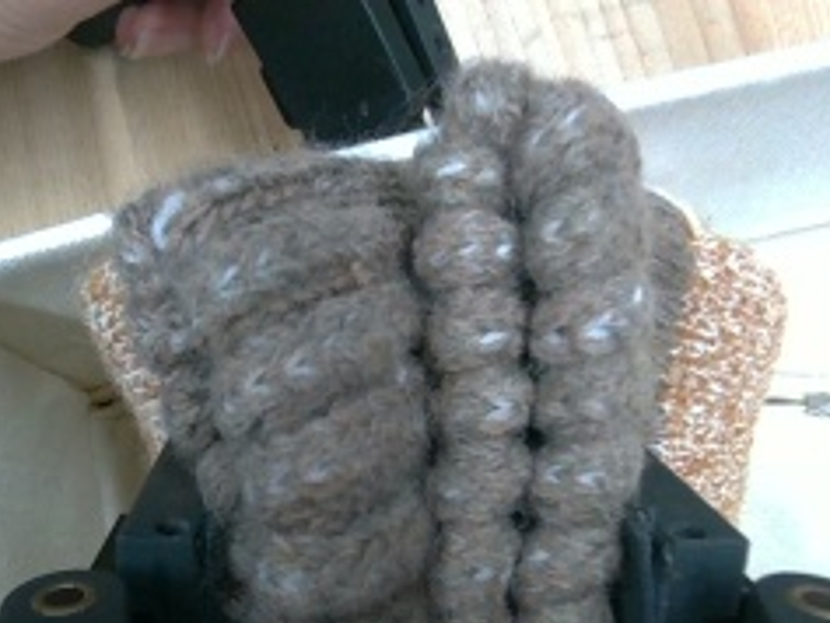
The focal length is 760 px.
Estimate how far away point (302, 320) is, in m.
0.07
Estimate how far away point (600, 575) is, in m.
0.08
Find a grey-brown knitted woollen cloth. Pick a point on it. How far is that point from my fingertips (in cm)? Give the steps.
Where the fingertips would meet: at (388, 463), depth: about 11.2 cm
Grey-brown knitted woollen cloth: at (393, 313), depth: about 7.6 cm
Ahead = object depth - fingertip depth = 7.6 - 11.2 = -3.6 cm
Right of the fingertips: about -0.2 cm
Down from the fingertips: about -1.7 cm
Distance = sqrt(ahead^2 + right^2 + down^2) = sqrt((-3.6)^2 + (-0.2)^2 + (-1.7)^2) = 4.0 cm
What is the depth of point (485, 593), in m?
0.08
